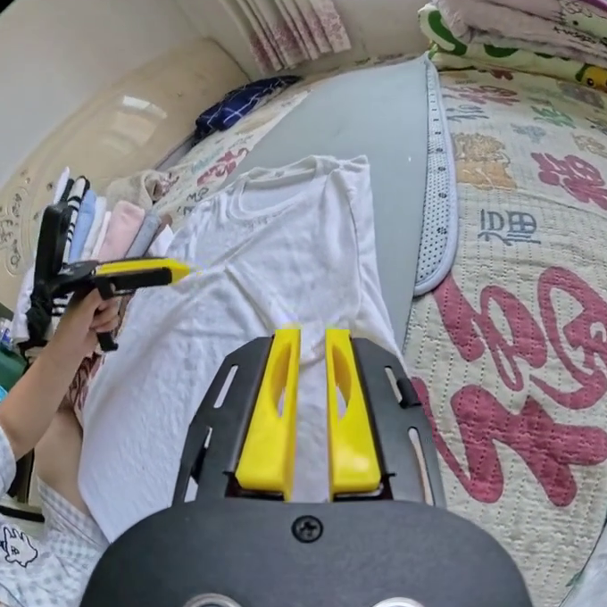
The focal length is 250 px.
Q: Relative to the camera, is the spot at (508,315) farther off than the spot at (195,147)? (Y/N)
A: N.
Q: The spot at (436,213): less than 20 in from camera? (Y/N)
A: Y.
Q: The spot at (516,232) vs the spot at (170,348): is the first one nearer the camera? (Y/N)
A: Y.
